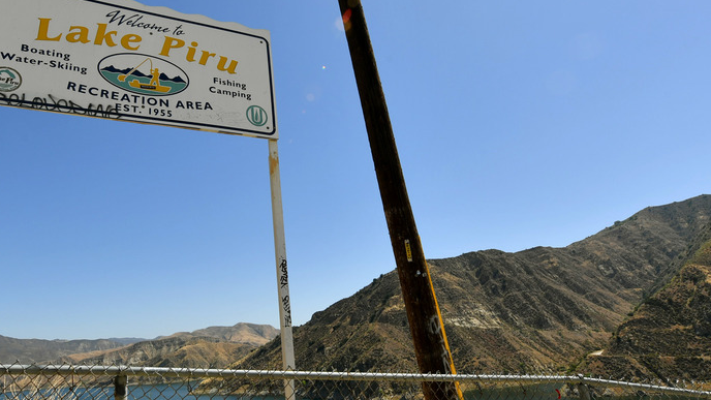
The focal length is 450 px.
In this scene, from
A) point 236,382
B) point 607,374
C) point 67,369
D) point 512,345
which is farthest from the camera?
point 512,345

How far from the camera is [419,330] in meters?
3.95

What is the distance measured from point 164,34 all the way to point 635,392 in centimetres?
569

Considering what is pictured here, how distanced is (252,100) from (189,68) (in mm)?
636

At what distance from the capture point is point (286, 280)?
371cm

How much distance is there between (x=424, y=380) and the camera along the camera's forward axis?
3093mm

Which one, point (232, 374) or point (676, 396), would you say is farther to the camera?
point (676, 396)

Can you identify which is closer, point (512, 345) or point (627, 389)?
point (627, 389)

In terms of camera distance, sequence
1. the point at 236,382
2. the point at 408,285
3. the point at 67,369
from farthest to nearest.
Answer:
the point at 408,285
the point at 236,382
the point at 67,369

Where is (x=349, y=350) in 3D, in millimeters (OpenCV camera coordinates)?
(-1184, 23007, 67491)

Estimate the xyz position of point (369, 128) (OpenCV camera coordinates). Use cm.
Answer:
(11, -70, 457)

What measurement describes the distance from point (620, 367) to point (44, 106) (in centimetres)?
7079

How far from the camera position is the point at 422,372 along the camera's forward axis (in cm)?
408

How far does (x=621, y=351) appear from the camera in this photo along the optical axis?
6467cm

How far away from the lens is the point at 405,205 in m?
4.30

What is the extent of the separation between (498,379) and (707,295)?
257 feet

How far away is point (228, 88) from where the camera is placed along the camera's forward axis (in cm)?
420

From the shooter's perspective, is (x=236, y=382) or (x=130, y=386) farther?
(x=236, y=382)

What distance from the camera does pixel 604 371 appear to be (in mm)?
61189

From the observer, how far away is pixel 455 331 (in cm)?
7748

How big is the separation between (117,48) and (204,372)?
2.98m

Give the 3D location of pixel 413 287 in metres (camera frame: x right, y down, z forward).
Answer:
(0.50, 0.79, 4.04)

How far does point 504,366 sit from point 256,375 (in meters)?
74.6
